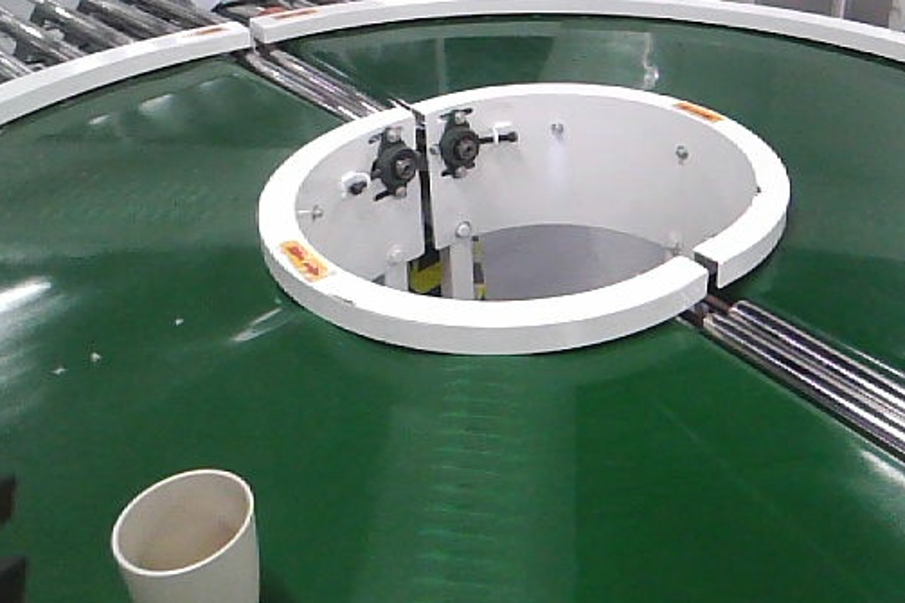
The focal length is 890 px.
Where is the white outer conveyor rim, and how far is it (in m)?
(646, 13), 1.795 m
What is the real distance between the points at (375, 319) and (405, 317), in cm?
3.3
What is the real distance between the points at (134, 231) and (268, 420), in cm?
40.2
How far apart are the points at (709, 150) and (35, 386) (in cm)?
83.6
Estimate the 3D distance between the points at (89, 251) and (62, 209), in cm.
13.9
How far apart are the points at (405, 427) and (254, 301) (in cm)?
27.1
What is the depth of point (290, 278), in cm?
90.4
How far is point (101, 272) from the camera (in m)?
0.96
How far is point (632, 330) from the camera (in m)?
0.84
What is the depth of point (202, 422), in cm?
76.0
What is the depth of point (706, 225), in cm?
127.1
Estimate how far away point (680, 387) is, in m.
0.79
